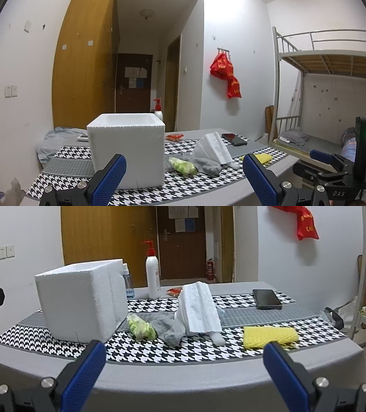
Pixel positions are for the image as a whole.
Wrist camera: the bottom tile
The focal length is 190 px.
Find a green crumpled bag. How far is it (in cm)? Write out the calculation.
Position in the image: (141, 326)
Opposite edges: (132, 337), (147, 321)
Size in pixels = √((147 - 132)² + (337 - 321)²) = 22 px
Physical size ≈ 4.6 cm
Depth = focal length · physical size / size in pixels = 190 · 4.6 / 22 = 39.7 cm
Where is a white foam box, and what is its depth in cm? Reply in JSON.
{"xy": [79, 303], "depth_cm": 35.2}
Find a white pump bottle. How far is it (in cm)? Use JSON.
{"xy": [153, 274], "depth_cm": 64.0}
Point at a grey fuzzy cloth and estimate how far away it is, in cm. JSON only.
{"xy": [168, 327], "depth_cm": 40.8}
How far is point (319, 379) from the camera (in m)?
0.062
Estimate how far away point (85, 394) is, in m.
0.075
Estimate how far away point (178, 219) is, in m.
3.990
